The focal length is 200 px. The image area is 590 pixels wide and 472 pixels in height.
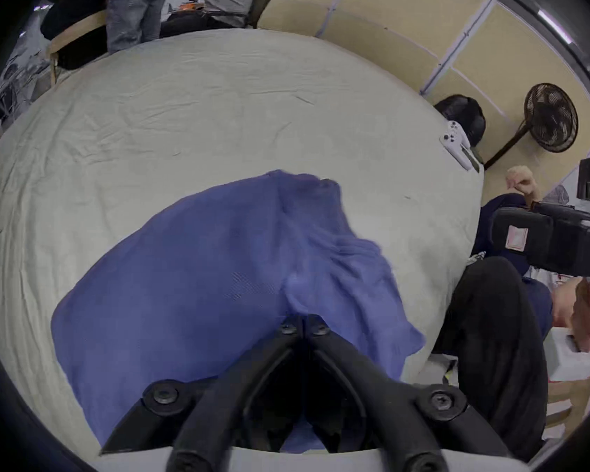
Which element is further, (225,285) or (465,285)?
(465,285)

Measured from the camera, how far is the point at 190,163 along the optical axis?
0.179 m

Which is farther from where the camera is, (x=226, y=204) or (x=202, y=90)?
(x=202, y=90)

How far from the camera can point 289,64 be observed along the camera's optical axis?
14.49 inches

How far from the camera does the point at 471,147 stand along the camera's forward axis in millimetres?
542

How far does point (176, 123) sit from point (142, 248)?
172 millimetres

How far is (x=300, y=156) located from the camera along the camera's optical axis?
0.221 meters

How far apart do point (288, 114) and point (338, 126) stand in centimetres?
8.1

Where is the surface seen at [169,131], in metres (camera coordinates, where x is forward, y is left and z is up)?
(0.190, 0.155, 0.125)

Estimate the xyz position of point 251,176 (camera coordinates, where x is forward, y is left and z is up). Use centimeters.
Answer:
(19.1, 4.4, 5.9)

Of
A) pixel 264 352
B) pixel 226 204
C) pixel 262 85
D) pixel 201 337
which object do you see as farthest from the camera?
pixel 262 85

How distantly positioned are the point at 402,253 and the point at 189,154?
25.8 cm

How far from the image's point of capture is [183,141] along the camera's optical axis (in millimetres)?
188

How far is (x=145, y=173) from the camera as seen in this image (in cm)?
16.0

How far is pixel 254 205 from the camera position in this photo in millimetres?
156

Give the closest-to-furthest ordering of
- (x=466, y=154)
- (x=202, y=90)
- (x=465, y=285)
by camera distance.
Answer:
(x=465, y=285) → (x=202, y=90) → (x=466, y=154)

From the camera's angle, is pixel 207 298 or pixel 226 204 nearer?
pixel 207 298

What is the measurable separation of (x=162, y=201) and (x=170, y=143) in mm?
81

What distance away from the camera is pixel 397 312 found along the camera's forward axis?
5.69 inches

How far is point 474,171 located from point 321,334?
700mm

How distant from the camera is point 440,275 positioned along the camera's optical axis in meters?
0.206

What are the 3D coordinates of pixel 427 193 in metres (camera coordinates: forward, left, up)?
(0.269, -0.215, 0.068)

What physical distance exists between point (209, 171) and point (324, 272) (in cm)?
14.5
